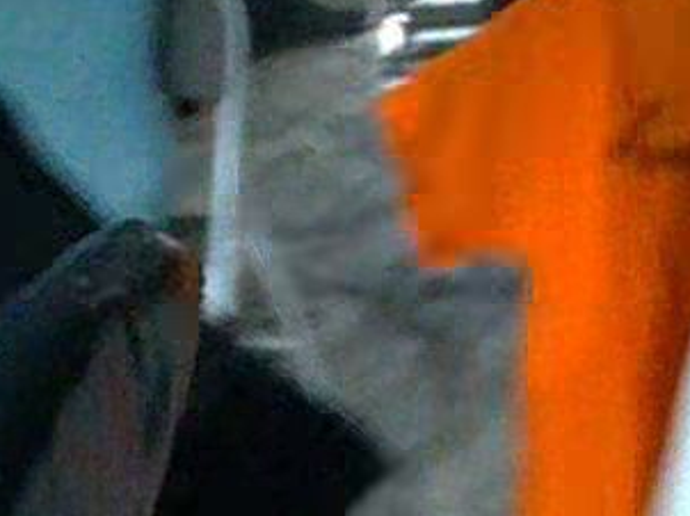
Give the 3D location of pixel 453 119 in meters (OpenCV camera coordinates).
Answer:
(0.074, -0.094, 0.618)

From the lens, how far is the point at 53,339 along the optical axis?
0.074 m

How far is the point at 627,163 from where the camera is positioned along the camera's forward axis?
0.663m

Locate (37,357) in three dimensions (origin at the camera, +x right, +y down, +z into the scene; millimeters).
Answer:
(-23, 7, 71)

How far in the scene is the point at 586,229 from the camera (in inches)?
26.25

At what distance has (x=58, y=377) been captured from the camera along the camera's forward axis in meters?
0.071

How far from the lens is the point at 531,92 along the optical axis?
625mm

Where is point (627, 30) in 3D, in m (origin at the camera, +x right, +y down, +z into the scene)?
(0.200, -0.161, 0.632)

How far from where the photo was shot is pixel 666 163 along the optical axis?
2.251 feet

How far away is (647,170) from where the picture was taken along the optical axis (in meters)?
0.678

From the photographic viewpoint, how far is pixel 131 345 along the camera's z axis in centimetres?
8.2

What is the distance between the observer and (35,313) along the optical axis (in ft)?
0.249
